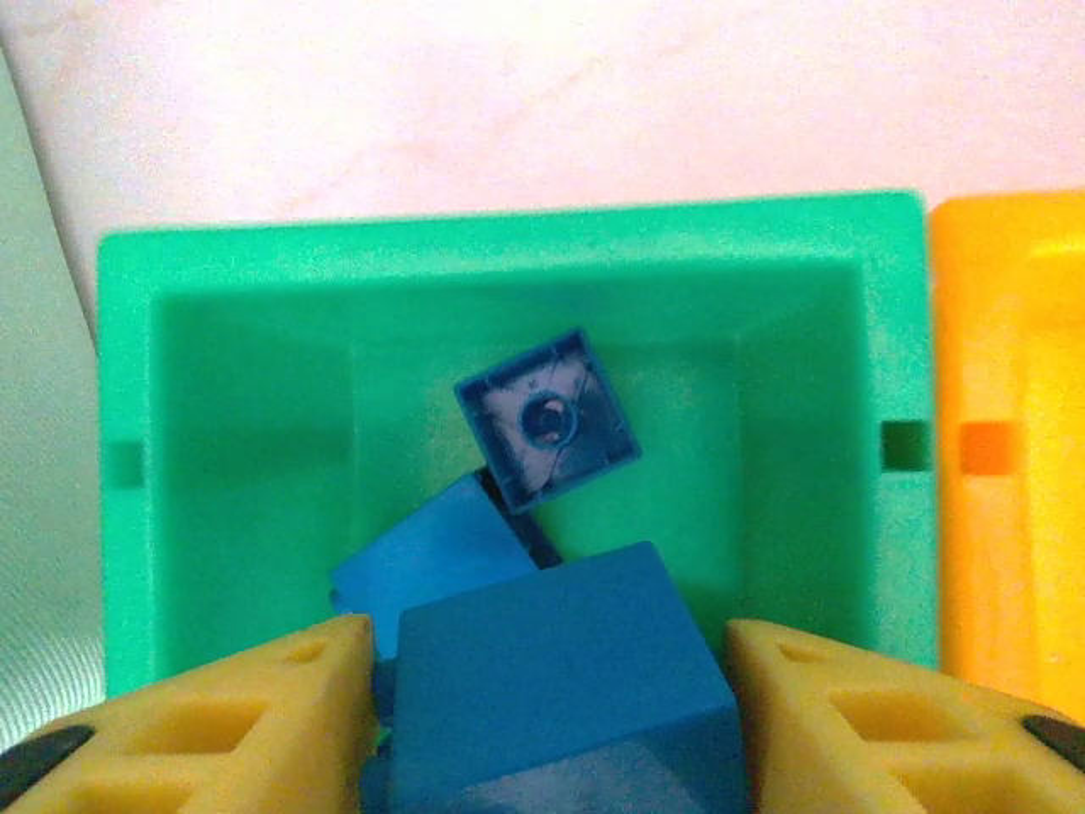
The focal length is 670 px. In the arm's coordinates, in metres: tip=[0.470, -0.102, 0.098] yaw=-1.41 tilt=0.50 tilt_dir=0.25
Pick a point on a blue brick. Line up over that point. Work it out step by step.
Blue brick: at (560, 721)
Going straight down, the gripper lands at: (554, 654)
Gap right in the picture ≈ 0.002 m
Gap up in the picture ≈ 0.000 m
Picture right, in the arm's axes = (cos(yaw), sin(yaw)) = (cos(-1.41), sin(-1.41)) = (0.160, -0.987)
Picture up, in the arm's axes = (-sin(yaw), cos(yaw)) = (0.987, 0.160)
Move = gap right · picture right + gap up · picture up = 0.002 · (0.160, -0.987) + 0.000 · (0.987, 0.160) = (0.000, -0.002) m
New position = tip + move = (0.470, -0.102) + (0.000, -0.002) = (0.470, -0.104) m
Length of the move = √(0.000² + (-0.002)²) = 0.002 m
Lined up already (within 0.02 m)? 0.002 < 0.02, so yes
